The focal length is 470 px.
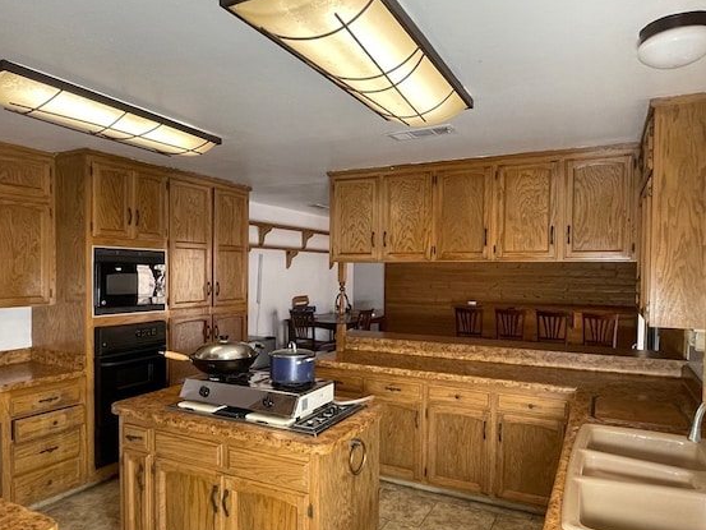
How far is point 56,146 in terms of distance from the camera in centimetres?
315

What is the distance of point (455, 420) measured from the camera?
3.07 meters

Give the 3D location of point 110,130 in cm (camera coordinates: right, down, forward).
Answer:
(-118, -65, 233)

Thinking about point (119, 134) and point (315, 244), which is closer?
point (119, 134)

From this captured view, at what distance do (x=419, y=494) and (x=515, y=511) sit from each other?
2.04 ft

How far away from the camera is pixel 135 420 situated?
2220 millimetres

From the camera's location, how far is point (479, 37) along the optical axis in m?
1.62

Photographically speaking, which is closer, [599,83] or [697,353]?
[599,83]

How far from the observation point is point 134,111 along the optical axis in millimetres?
2181

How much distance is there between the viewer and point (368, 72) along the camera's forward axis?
1.57m

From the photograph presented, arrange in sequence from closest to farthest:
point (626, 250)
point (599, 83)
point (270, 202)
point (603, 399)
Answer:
point (599, 83) → point (603, 399) → point (626, 250) → point (270, 202)

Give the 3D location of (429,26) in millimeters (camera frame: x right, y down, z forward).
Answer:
(251, -779, 1556)

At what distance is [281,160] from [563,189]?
1.96 metres

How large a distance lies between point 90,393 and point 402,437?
217 centimetres

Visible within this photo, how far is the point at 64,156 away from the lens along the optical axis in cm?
330

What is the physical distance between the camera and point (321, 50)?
1426mm

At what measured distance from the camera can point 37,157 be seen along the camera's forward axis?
3.25 meters

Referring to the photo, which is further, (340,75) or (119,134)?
(119,134)

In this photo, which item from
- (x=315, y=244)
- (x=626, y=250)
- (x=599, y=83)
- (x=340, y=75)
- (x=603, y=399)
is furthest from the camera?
(x=315, y=244)

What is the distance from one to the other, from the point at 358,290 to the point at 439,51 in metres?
7.42

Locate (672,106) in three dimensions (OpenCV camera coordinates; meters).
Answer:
(1.43, -0.71, 2.10)

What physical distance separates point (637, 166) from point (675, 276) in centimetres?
105

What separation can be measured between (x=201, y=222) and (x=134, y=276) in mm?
777
